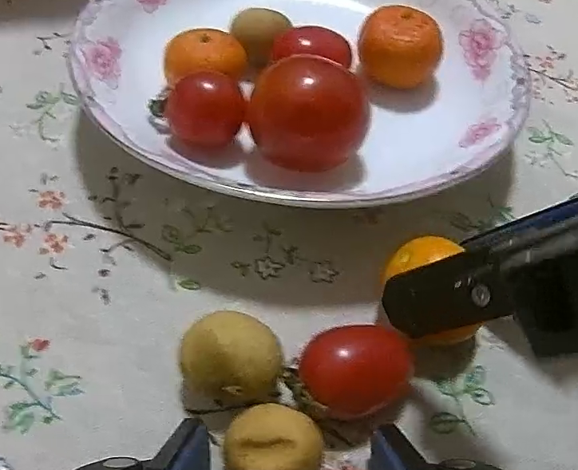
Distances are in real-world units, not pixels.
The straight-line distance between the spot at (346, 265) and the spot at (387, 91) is 85 millimeters.
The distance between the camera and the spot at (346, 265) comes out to 201 millimeters.
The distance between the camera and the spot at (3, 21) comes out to 271 millimeters.
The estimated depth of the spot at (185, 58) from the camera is 214 millimeters.
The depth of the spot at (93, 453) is 155 millimeters.
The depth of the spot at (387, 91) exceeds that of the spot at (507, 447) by 77 millimeters.
